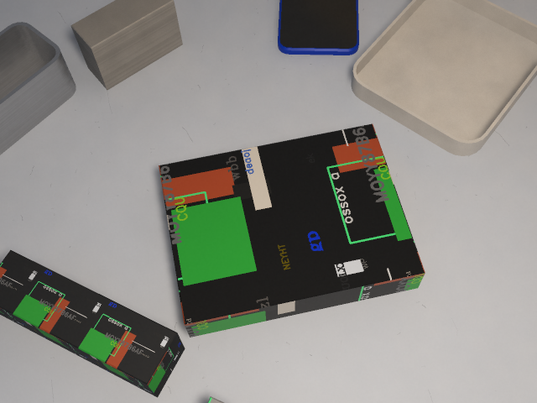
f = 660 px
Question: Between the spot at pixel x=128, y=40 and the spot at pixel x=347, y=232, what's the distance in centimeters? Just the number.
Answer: 24.0

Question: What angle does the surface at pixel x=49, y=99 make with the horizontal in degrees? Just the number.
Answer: 90

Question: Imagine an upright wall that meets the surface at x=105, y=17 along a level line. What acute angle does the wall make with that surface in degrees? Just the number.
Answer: 90

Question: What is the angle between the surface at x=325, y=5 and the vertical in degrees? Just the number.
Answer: 90

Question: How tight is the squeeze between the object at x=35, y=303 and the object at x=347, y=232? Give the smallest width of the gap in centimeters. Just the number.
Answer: 0.8

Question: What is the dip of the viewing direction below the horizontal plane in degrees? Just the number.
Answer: 62

